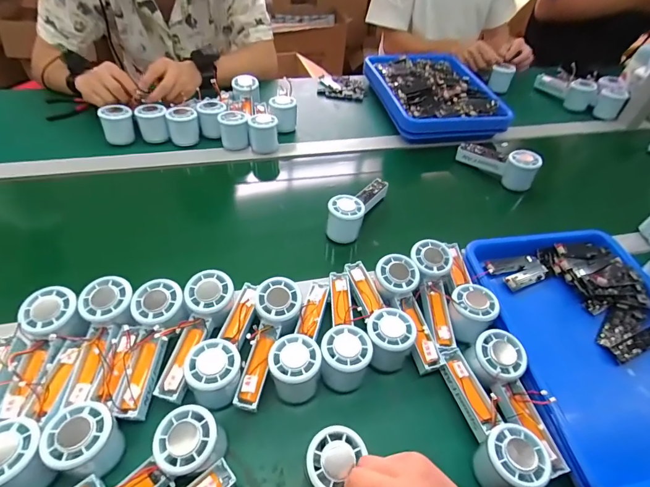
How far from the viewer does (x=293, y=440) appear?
398mm

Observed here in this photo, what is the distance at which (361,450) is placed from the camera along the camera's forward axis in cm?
34.2

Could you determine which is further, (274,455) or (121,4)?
(121,4)

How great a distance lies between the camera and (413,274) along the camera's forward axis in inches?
18.94

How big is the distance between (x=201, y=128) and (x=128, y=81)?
0.517 ft

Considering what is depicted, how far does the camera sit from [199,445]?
1.104 feet

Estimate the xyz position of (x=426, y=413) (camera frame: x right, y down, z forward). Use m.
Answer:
(0.119, 0.199, 0.425)

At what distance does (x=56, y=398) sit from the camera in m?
0.377

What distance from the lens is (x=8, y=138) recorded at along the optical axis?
0.781 m

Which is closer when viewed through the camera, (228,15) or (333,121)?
(333,121)

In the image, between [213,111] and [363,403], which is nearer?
[363,403]

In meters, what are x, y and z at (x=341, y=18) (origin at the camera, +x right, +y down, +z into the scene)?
(0.113, -1.492, 2.407)

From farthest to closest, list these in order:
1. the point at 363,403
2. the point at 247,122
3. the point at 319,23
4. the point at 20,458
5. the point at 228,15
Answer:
1. the point at 319,23
2. the point at 228,15
3. the point at 247,122
4. the point at 363,403
5. the point at 20,458

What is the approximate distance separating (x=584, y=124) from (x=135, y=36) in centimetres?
115.5

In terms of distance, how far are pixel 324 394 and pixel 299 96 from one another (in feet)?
2.374

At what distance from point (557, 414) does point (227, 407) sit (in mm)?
359

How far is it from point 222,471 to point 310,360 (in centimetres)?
13.4

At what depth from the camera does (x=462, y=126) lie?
2.457 feet

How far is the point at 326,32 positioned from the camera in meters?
2.459

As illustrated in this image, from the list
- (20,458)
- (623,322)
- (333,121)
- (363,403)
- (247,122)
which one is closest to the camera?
(20,458)

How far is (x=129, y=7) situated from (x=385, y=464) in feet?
3.514

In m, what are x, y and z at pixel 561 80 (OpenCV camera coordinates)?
(0.599, -0.413, 0.916)

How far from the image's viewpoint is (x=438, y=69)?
917mm
